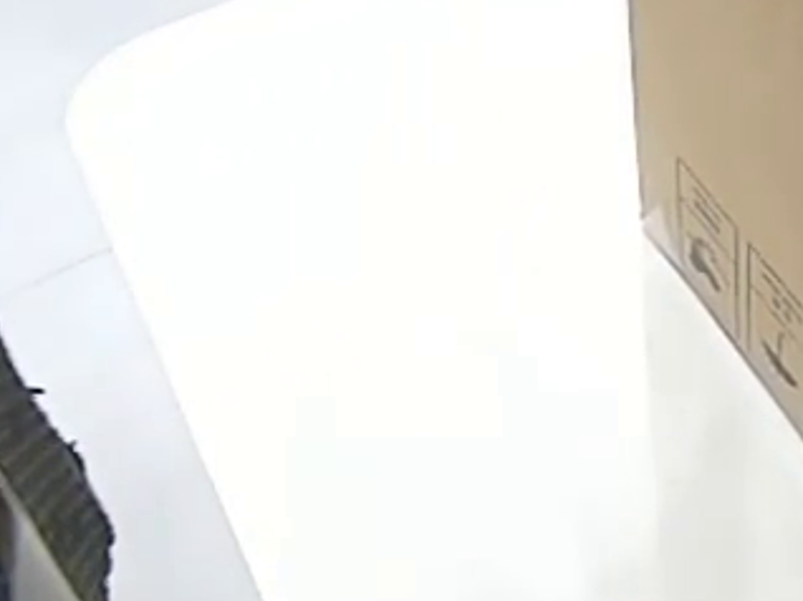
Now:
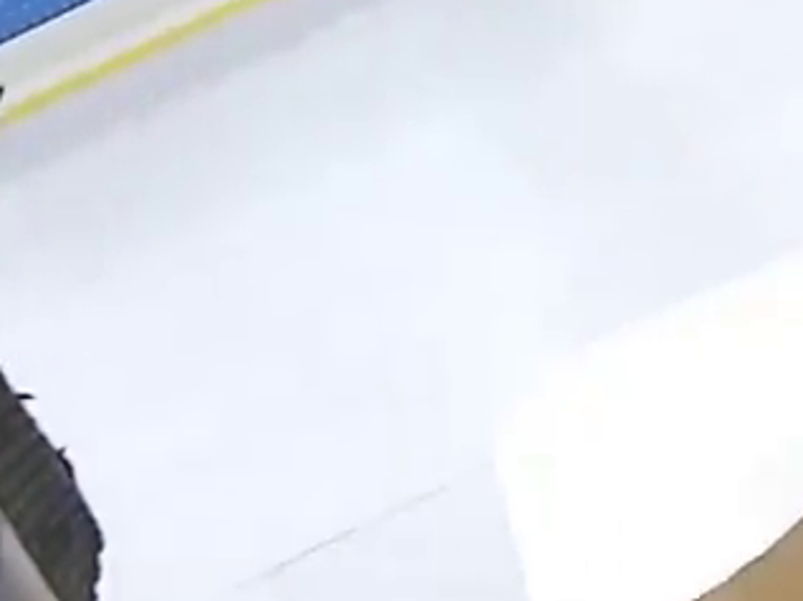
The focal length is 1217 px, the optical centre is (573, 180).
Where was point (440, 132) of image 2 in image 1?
out of view
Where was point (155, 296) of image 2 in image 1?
out of view
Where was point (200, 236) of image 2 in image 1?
out of view
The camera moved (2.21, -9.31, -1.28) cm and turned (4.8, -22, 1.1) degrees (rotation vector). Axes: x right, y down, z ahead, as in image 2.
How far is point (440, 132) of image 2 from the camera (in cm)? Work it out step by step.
In image 1: out of view, so can't triangulate
Depth ≈ 206.2 cm
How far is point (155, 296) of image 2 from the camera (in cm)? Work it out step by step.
In image 1: out of view, so can't triangulate
Depth ≈ 199.0 cm
